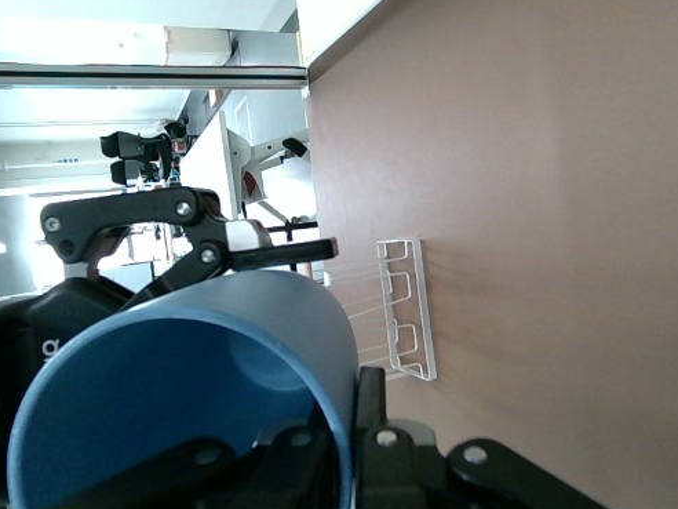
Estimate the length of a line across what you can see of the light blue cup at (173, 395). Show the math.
Real size ≈ 7.5 cm
Edge pixels: (28, 389), (352, 403)
Size in the image = sqrt((352 - 28)^2 + (403 - 389)^2) = 324 px
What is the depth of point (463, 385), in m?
0.80
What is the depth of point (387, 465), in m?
0.11
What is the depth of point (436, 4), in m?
0.77
